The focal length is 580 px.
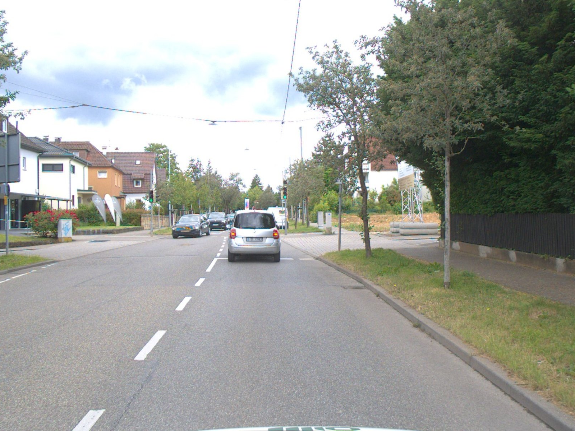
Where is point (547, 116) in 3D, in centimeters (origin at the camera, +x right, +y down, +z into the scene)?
(527, -192, 1179)

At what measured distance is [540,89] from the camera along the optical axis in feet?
37.5

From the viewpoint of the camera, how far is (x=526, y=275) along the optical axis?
1156 centimetres

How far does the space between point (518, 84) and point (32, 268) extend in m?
14.1

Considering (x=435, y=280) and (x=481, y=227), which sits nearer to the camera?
(x=435, y=280)

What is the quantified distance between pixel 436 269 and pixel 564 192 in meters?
3.01

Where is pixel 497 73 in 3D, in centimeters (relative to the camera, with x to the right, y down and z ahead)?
(440, -285, 1220)

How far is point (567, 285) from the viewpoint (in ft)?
32.6

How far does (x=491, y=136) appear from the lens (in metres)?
13.9

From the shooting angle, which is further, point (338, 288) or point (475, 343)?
point (338, 288)

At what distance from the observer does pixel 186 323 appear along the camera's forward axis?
7.94 m

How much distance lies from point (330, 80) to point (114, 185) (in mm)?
60770

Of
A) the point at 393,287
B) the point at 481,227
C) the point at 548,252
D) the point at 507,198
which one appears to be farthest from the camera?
the point at 481,227

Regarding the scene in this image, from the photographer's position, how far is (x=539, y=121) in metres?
11.6

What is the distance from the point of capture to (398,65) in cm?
1085

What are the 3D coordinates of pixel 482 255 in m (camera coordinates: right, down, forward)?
(5.54, 1.08, 16.58)

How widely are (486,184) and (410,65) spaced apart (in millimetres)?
6220

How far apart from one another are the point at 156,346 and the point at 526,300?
16.8 ft

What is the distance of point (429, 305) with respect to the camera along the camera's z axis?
883 cm

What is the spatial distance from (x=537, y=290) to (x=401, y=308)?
2171mm

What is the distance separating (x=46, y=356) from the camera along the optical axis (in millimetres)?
6229

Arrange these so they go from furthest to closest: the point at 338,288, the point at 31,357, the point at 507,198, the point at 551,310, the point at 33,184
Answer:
the point at 33,184 > the point at 507,198 > the point at 338,288 > the point at 551,310 > the point at 31,357

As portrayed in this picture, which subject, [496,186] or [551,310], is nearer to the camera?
[551,310]
